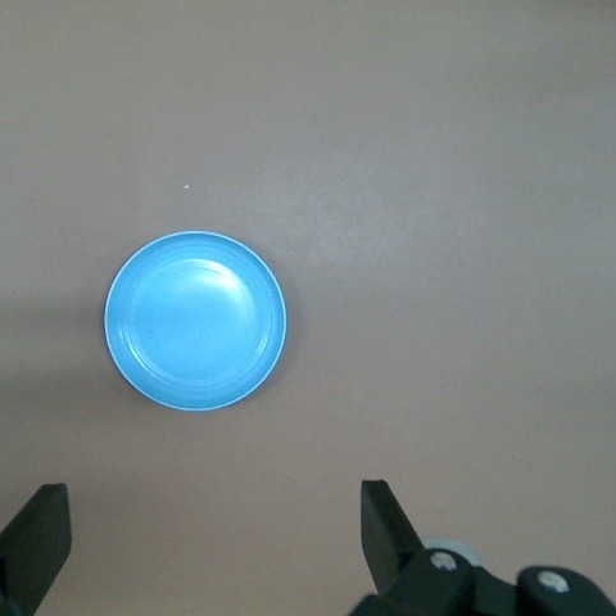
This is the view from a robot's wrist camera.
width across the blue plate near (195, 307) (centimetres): 20
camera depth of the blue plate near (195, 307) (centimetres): 56
